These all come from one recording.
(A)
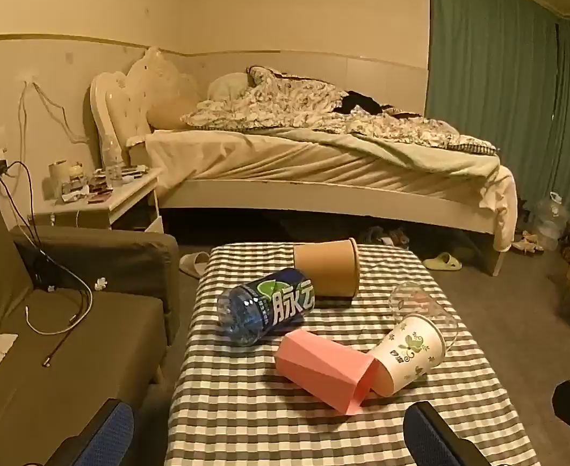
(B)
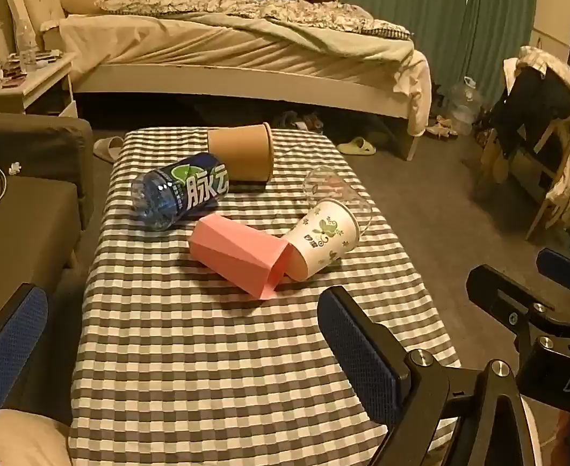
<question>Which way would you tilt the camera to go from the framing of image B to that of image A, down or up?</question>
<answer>up</answer>
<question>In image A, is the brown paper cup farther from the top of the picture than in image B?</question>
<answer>yes</answer>
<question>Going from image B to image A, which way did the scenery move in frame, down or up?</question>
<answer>down</answer>
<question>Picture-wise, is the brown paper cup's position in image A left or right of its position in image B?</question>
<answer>right</answer>
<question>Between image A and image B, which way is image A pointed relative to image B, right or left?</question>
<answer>left</answer>
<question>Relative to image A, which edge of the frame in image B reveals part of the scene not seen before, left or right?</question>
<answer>right</answer>
